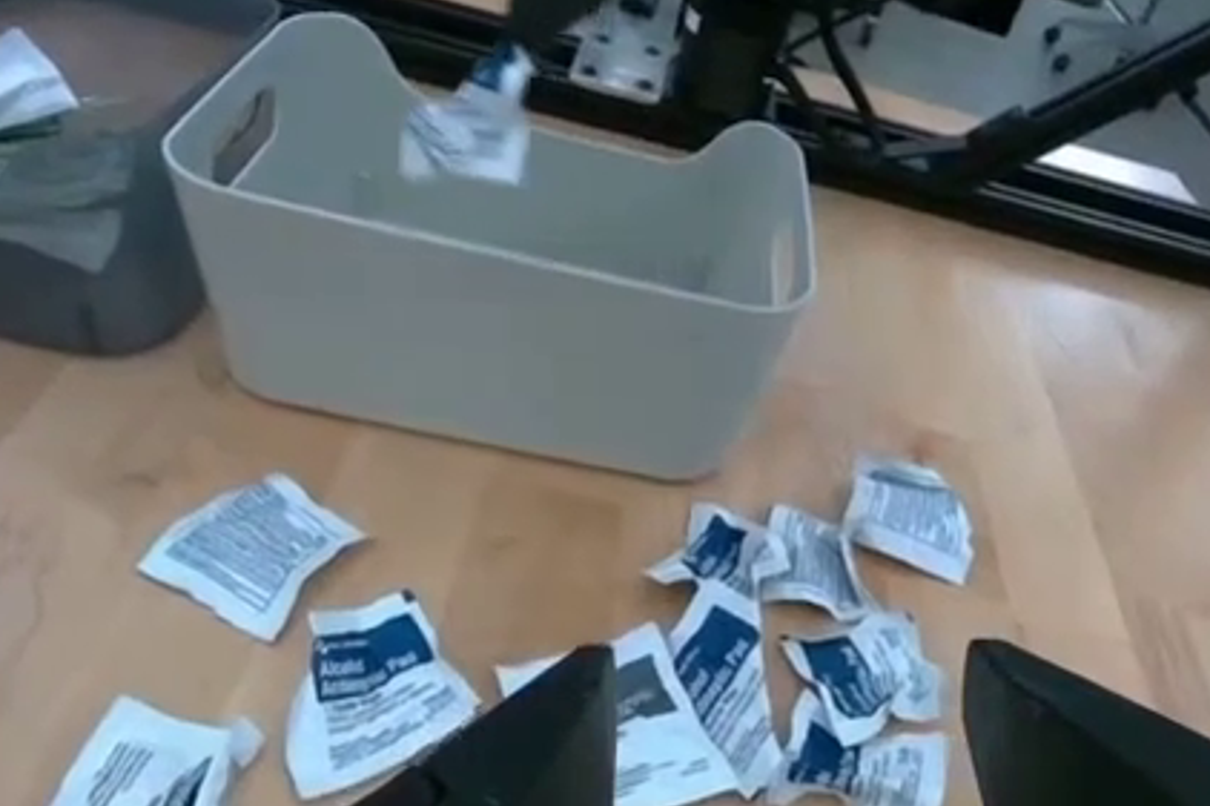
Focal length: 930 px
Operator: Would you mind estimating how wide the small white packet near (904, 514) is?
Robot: 4.7 centimeters
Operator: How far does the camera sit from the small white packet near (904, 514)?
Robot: 33.3 centimeters
